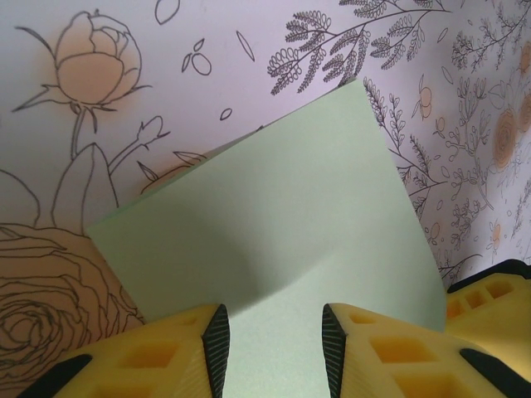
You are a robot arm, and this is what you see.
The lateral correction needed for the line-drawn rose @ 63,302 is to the left.
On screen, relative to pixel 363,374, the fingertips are higher.
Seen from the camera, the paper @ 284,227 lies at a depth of 104 mm.
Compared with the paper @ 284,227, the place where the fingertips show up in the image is lower.
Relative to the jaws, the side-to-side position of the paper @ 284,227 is 3 mm right.
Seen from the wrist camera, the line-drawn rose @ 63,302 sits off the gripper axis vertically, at 21 mm up.
